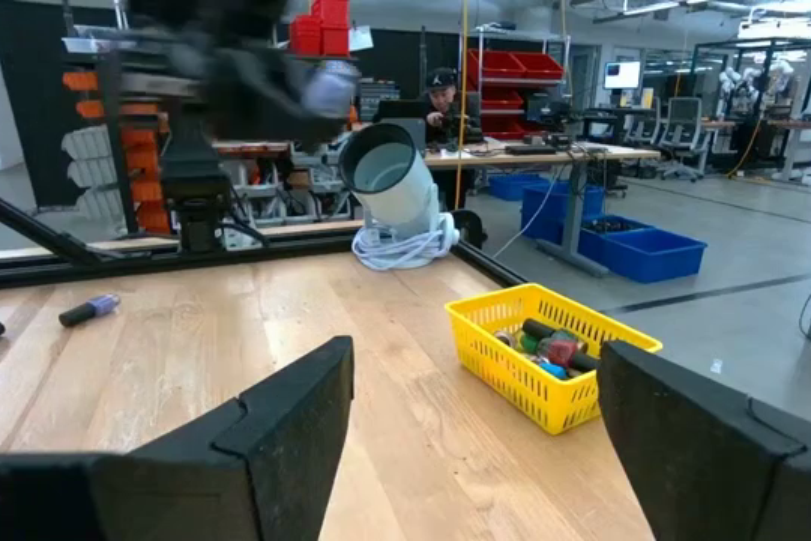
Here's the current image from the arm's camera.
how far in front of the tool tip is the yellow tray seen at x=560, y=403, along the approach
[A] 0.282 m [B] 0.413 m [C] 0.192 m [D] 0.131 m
[C]

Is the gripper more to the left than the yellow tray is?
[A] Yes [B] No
[A]

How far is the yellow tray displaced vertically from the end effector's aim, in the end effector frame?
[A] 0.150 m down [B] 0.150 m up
[A]

